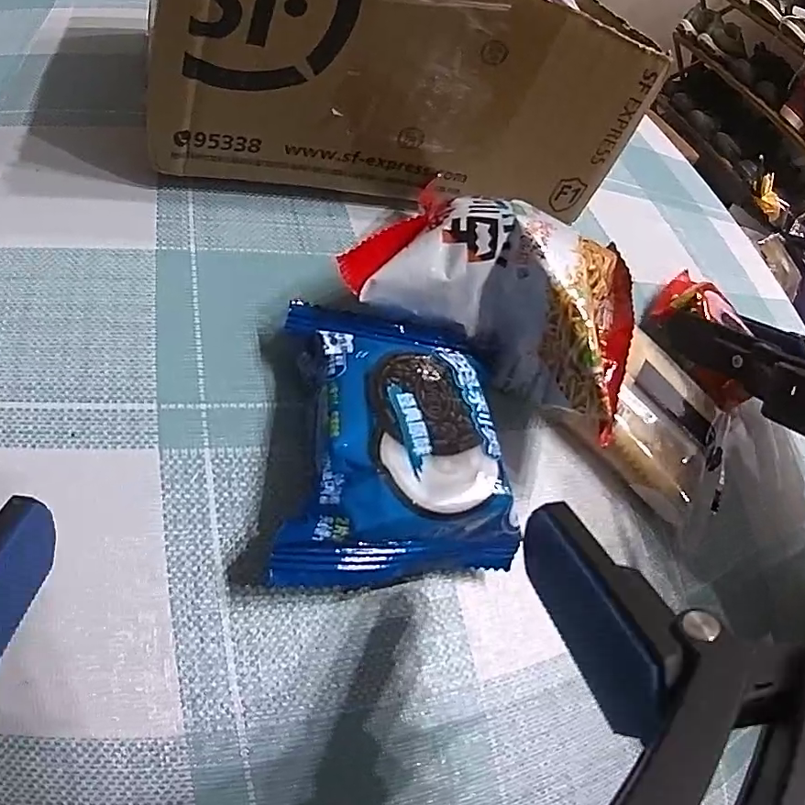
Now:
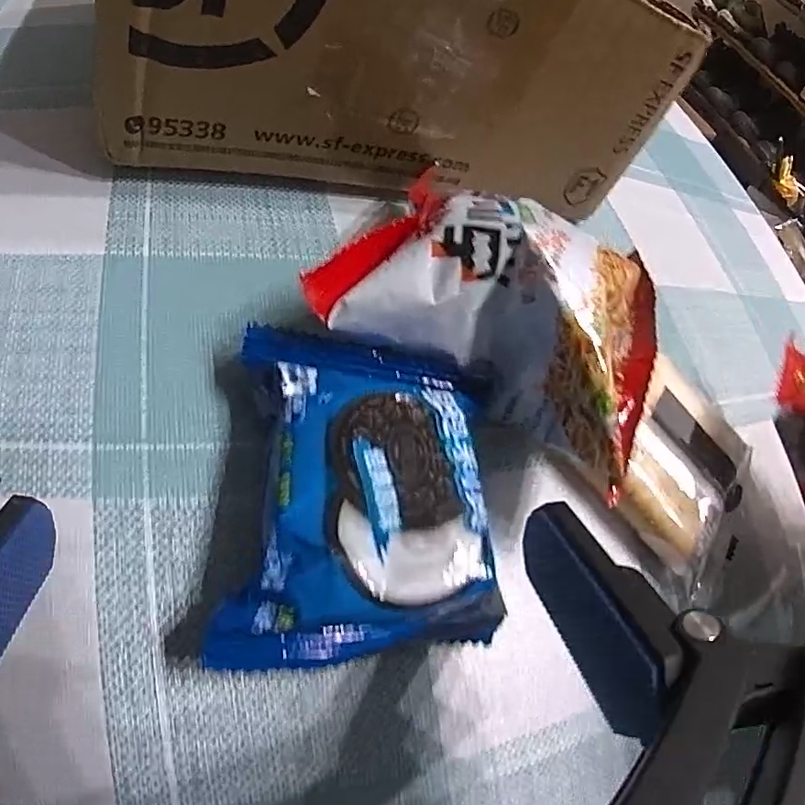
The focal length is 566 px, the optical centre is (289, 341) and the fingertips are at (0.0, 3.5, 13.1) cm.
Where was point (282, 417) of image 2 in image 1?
[326, 372]
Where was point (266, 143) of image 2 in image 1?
[294, 156]
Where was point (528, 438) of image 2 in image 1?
[527, 401]
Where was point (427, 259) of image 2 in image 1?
[439, 245]
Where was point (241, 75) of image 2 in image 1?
[276, 97]
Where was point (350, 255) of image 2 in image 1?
[375, 242]
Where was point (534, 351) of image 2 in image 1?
[530, 322]
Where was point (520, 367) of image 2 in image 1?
[518, 336]
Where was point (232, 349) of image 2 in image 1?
[275, 326]
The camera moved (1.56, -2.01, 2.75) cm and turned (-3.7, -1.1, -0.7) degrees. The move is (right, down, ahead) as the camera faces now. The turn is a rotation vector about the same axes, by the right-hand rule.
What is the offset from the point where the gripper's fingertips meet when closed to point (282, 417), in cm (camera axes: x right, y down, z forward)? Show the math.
Same point in image 1: (326, 372)
Lens distortion: small
Without the rotation = (326, 372) rotated by (3.7, 1.1, 0.7) degrees = (337, 336)
Shift in y = 336 − 417 = -81 px
Pixels from centre = 336 − 341 = -5 px
Depth = (focal length × move down − pixels from centre × move ahead) / shift = (566 × (-2.01) − (-5) × 2.75) / (-81) = (-1137.66 − (-13.75)) / (-81) = -1123.91 / (-81) = 13.9 cm
Right of the camera = (x − centre x) × depth / focal length = (282 − 289) × 13.9 / 566 = -0.2 cm
Down from the camera = (y − centre y) × depth / focal length = (417 − 341) × 13.9 / 566 = 1.9 cm
From the fingertips = (right, down, depth) − fingertips = (-0.2, 1.9, 13.9) − (0.0, 3.5, 13.1) = (-0.2, -1.6, 0.8) cm
Would closing now pinch that exact spot? maybe
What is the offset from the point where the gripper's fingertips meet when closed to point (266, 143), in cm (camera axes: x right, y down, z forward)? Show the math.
Same point in image 1: (294, 156)
Lens distortion: small
Without the rotation = (294, 156) rotated by (3.7, 1.1, 0.7) degrees = (308, 115)
Shift in x = 308 − 266 = 42 px
Pixels from centre = 308 − 289 = 19 px
Depth = (focal length × move right − pixels from centre × move ahead) / shift = (566 × 1.56 − 19 × 2.75) / 42 = (882.96 − 52.25) / 42 = 830.71 / 42 = 19.8 cm
Right of the camera ≈ -0.9 cm
Down from the camera ≈ -7.3 cm
From the fingertips = (right, down, depth) − fingertips = (-0.9, -7.3, 19.8) − (0.0, 3.5, 13.1) = (-0.9, -10.8, 6.7) cm
Would closing now pinch that exact spot? no
